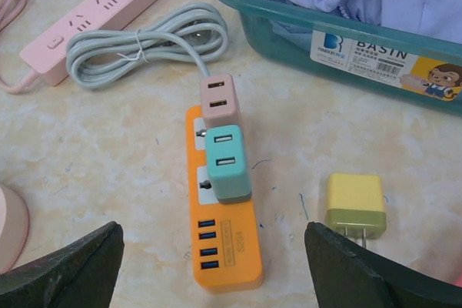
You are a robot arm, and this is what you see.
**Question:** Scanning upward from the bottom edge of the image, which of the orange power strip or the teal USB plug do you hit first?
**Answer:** The orange power strip

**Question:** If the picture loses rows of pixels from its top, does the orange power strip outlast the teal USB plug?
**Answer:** Yes

